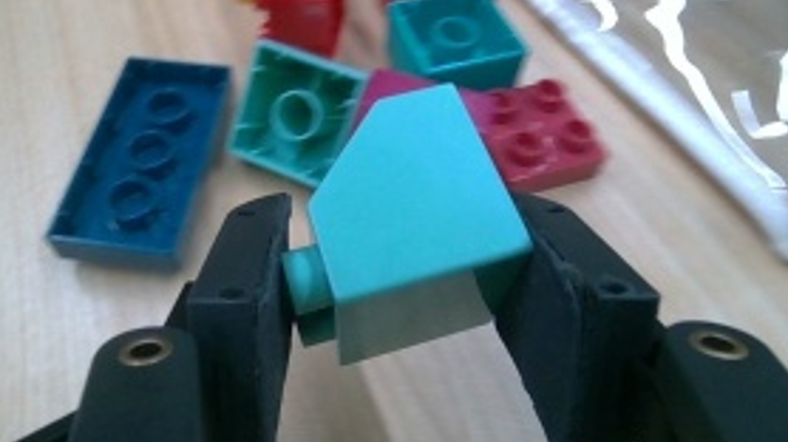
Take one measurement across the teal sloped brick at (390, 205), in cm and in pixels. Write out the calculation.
True size: about 3.5 cm
Opposite edges: (364, 121), (431, 337)
Size in the image = sqrt((431 - 364)^2 + (337 - 121)^2) = 226 px
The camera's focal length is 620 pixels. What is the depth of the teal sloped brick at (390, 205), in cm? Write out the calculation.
Distance from the camera = focal length * true size / size in the image = 620 * 3.5 / 226 = 9.6 cm
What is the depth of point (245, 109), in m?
0.17
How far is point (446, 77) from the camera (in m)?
0.17
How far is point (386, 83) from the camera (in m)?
0.15
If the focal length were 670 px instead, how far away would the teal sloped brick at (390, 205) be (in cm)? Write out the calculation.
Distance from the camera = focal length * true size / size in the image = 670 * 3.5 / 226 = 10.4 cm
